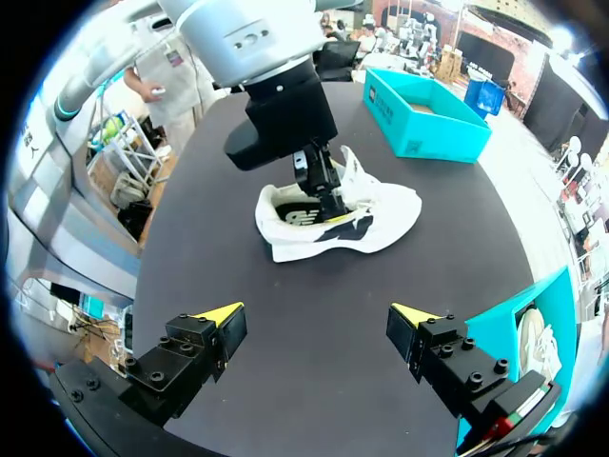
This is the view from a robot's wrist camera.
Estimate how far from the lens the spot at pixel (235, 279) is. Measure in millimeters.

320mm

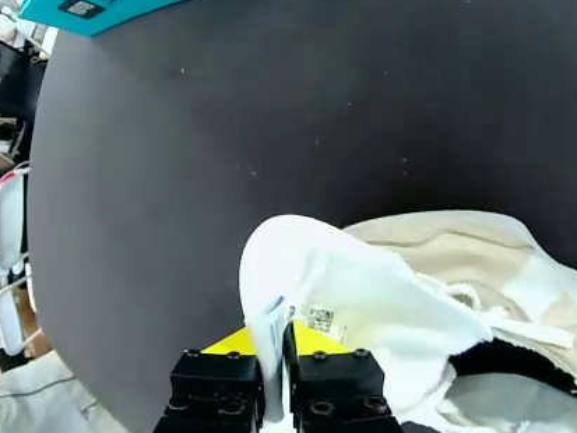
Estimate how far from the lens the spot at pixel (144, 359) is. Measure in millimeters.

299mm

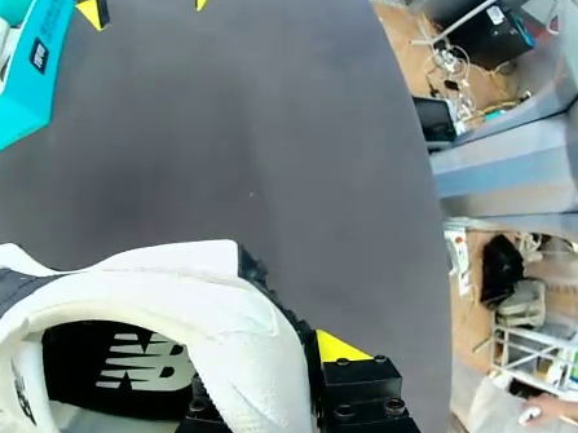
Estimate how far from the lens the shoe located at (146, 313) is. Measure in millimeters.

71mm

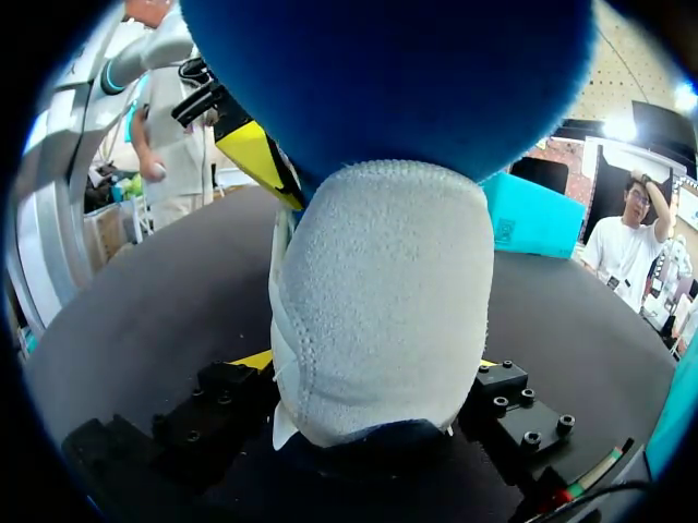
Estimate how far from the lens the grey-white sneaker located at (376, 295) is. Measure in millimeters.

49mm

